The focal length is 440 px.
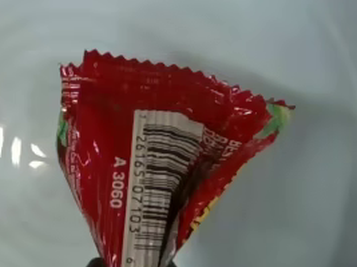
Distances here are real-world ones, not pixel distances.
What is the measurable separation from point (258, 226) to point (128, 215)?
0.148 ft

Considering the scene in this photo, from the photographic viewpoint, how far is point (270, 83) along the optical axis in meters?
0.113

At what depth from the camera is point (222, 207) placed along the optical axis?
12.0 centimetres

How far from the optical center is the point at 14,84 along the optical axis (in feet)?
0.399

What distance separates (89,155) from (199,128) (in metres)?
0.026

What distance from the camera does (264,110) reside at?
0.107 meters

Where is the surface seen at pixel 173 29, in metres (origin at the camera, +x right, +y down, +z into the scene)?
(-0.002, -0.027, 0.114)

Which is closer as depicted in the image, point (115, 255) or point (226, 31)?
point (115, 255)

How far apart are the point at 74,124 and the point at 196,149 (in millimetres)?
28

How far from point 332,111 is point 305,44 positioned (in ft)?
0.060

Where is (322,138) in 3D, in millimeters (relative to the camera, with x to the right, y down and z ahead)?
(37, 1, 116)

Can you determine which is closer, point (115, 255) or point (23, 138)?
point (115, 255)

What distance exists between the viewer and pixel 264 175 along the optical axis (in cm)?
11.7

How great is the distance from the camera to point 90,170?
90 mm

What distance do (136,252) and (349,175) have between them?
6.2cm

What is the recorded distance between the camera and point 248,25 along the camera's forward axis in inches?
4.39

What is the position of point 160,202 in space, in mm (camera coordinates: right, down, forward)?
(-4, 14, 89)

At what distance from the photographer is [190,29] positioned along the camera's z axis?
0.373 feet

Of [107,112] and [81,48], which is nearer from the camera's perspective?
[107,112]

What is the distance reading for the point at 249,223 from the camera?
118mm
